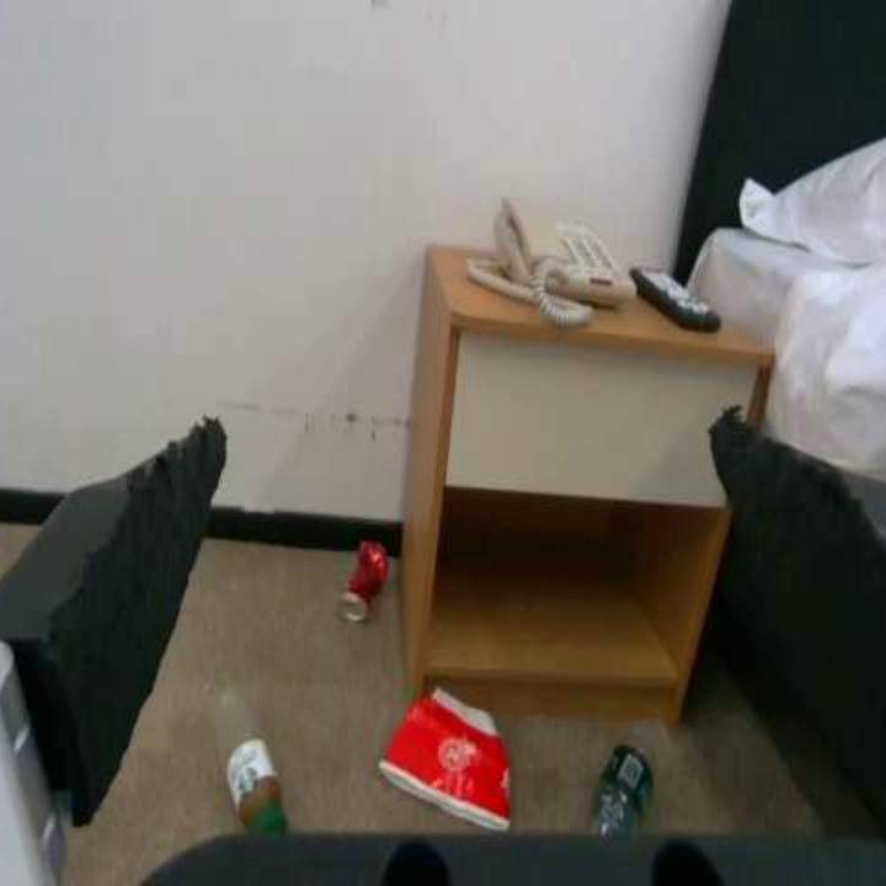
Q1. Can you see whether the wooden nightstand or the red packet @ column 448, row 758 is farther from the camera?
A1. The wooden nightstand.

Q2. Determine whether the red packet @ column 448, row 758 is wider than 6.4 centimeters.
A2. Yes.

